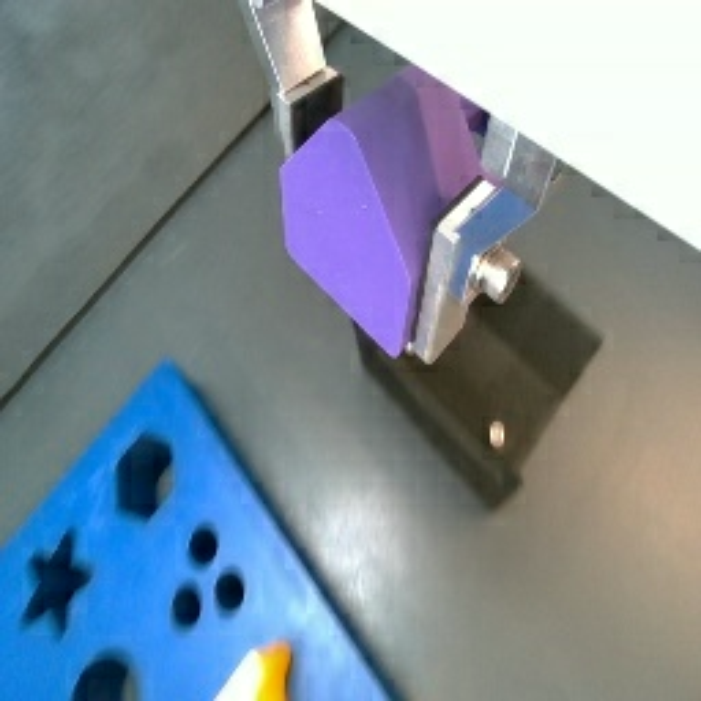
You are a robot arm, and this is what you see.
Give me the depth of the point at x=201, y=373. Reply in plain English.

Looks like 0.345 meters.

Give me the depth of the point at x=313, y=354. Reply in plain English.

Looks like 0.336 meters.

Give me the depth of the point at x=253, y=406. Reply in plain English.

Looks like 0.330 meters.

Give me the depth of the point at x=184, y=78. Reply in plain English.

Looks like 0.373 meters.

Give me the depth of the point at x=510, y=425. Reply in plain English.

Looks like 0.291 meters.

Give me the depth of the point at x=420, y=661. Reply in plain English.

Looks like 0.266 meters.

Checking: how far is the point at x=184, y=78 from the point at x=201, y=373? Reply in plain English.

approx 0.197 meters

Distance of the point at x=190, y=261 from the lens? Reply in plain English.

I'd estimate 0.378 meters.

